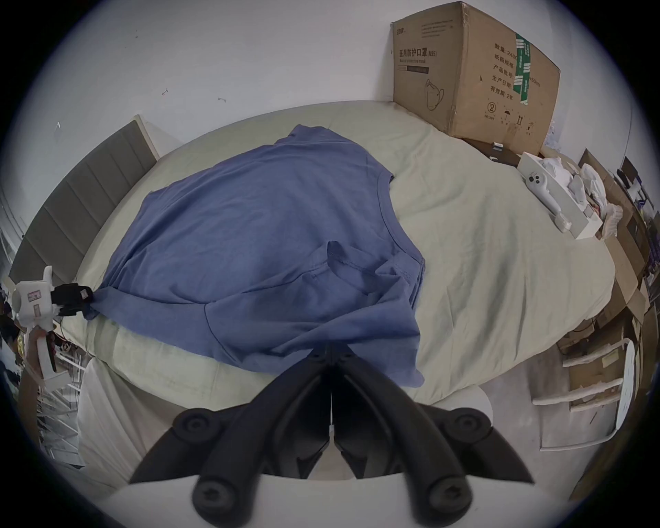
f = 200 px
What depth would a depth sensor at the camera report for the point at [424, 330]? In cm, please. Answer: approximately 16.5 centimeters
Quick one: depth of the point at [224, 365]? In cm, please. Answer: approximately 16.1 centimeters
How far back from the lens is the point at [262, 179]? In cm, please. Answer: approximately 33.0 centimeters
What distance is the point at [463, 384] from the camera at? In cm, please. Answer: approximately 13.1 centimeters
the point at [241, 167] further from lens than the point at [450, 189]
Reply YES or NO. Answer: YES
